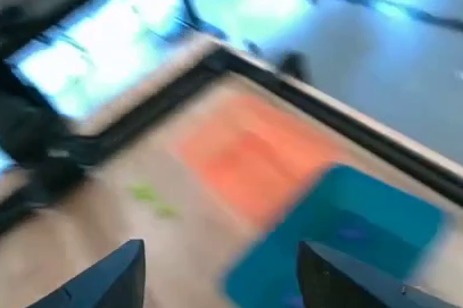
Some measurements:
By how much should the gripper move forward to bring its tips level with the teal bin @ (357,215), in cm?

28.2 centimetres.

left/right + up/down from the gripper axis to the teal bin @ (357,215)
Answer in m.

0.176 metres right, 0.116 metres down.

